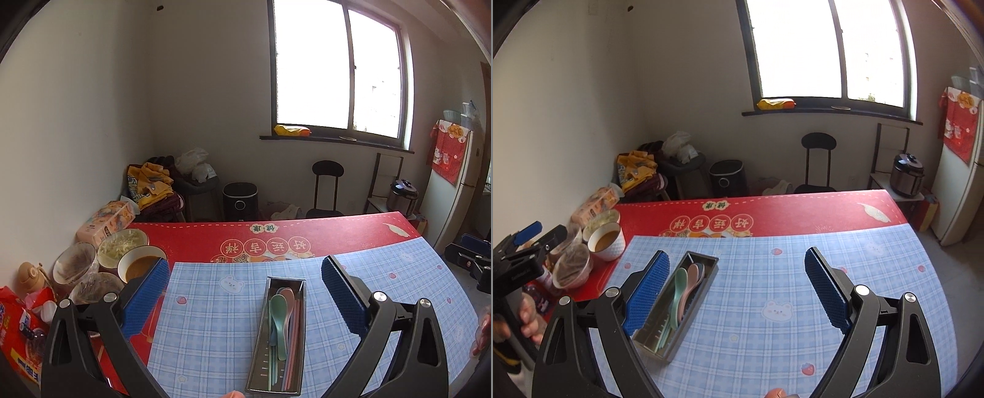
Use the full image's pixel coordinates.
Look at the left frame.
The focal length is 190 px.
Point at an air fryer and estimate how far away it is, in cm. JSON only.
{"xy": [239, 199], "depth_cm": 119.2}
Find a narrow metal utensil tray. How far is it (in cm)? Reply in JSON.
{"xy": [300, 309], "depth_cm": 37.9}
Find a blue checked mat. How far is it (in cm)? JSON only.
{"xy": [215, 331], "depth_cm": 34.5}
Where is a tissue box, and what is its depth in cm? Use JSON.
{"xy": [105, 224], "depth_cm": 55.4}
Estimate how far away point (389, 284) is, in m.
0.394
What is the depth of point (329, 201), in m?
1.440
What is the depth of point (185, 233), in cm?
65.7
